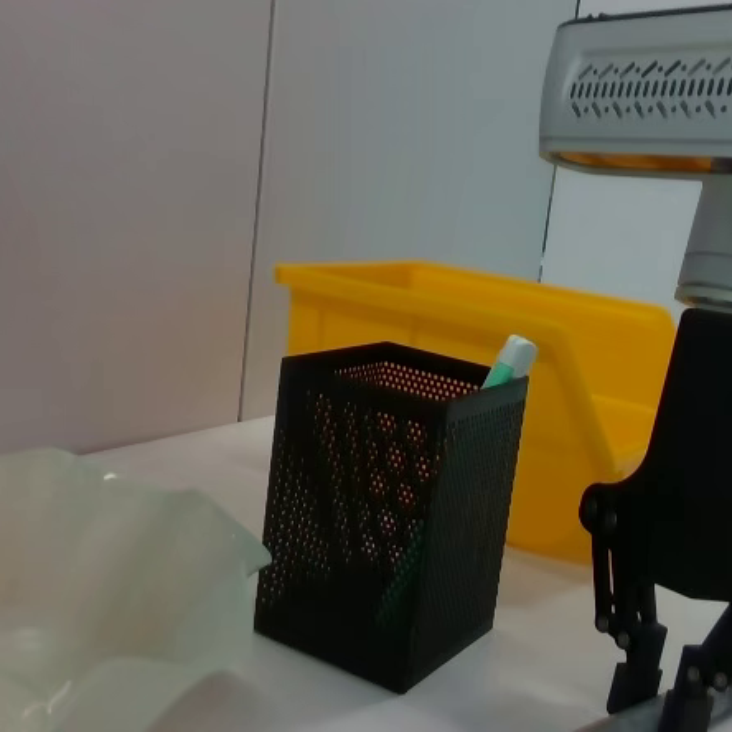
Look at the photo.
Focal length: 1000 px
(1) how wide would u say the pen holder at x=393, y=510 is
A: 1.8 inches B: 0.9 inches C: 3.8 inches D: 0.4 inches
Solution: C
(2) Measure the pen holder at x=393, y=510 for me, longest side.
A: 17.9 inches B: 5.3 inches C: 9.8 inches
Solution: B
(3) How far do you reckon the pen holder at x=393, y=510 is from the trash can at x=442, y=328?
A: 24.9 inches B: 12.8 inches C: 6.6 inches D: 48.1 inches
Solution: C
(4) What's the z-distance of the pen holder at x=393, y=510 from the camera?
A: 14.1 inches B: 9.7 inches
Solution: A
